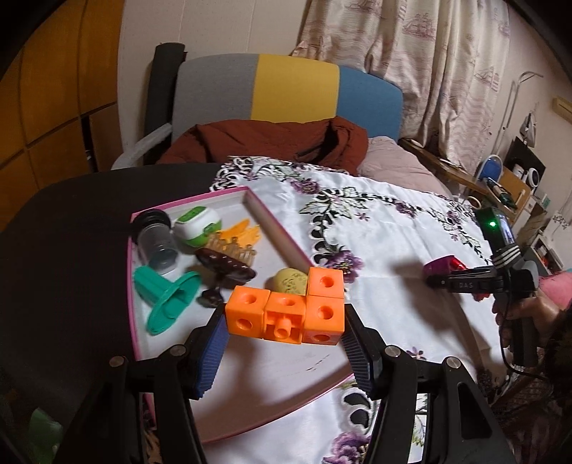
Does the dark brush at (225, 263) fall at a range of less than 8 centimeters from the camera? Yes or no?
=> no
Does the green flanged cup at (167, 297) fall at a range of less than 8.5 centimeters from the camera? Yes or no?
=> no
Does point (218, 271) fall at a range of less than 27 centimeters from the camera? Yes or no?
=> yes
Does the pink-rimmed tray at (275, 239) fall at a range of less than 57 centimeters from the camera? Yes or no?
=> yes
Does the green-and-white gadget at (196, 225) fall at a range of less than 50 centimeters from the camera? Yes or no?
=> yes
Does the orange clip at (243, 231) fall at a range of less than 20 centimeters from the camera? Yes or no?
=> no
